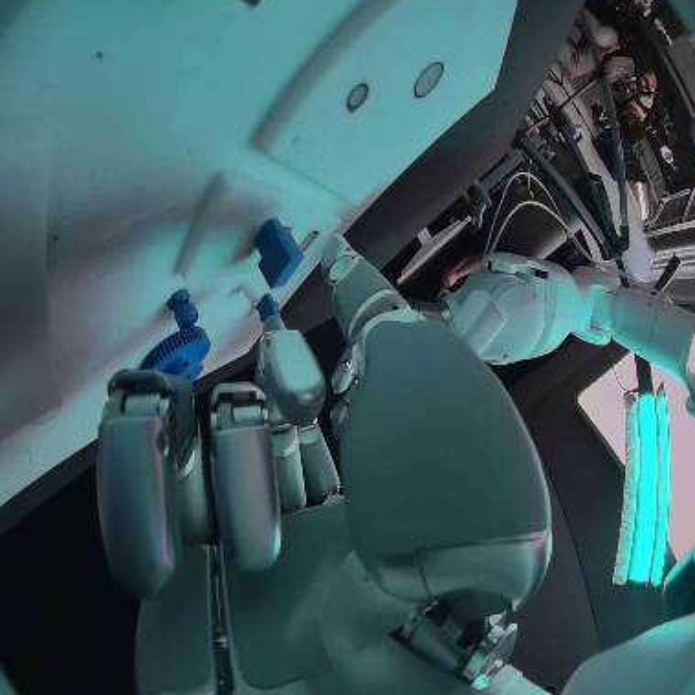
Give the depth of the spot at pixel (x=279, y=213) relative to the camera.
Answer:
Roughly 5.0 inches.
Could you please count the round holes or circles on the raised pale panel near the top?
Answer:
There are two.
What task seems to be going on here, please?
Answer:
A robot hand seems to be handling small blue parts.
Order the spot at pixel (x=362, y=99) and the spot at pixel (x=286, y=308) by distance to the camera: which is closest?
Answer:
The spot at pixel (x=362, y=99).
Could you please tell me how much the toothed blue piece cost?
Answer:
Sorry, the photo doesn't show what the toothed blue piece cost.
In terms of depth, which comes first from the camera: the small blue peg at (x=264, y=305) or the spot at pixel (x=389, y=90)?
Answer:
The spot at pixel (x=389, y=90).
